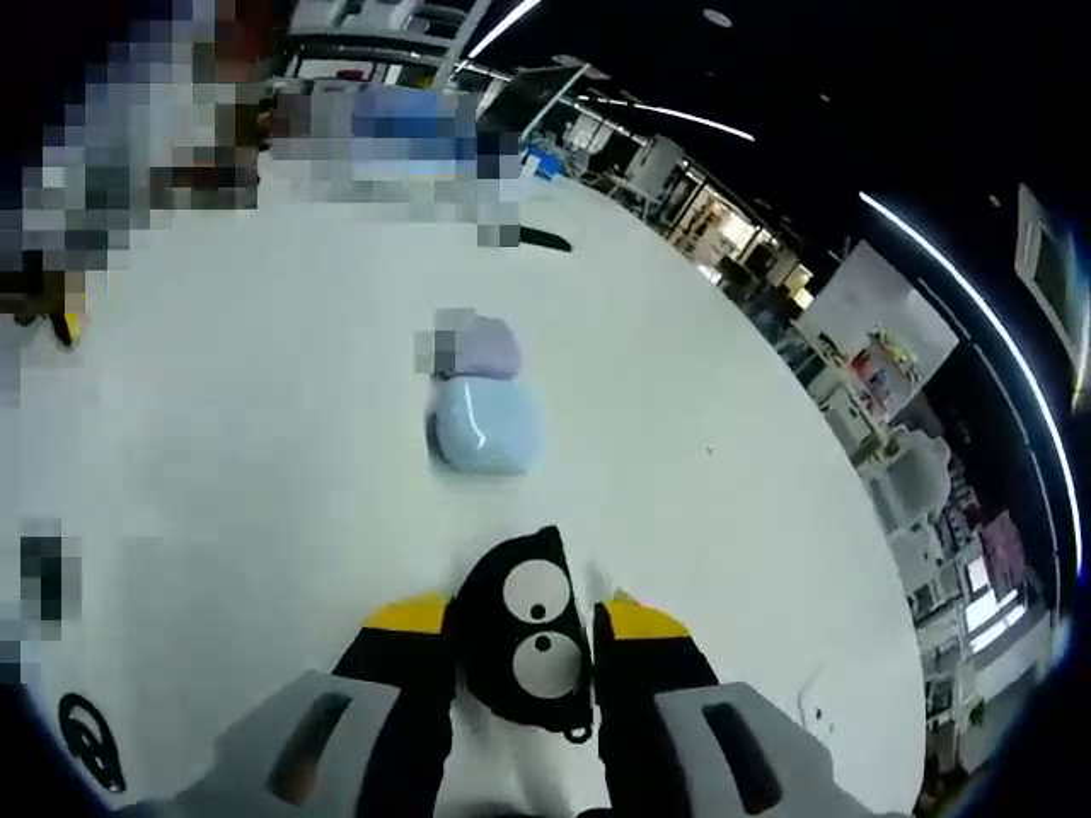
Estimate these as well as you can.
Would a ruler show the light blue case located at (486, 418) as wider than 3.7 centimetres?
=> Yes
